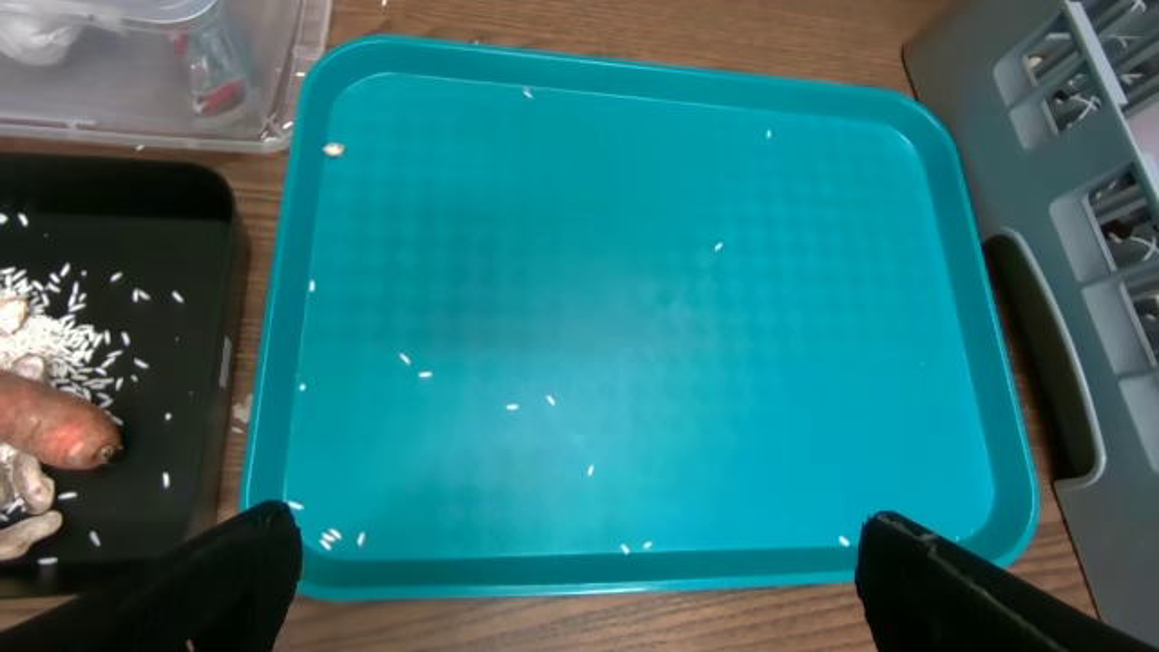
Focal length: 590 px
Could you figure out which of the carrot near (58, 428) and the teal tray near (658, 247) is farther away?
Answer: Probably the teal tray.
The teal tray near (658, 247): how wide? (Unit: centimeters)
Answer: Around 41.1 centimeters, I'd say.
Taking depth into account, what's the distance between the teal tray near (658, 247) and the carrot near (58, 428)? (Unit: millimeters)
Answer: 296 millimeters
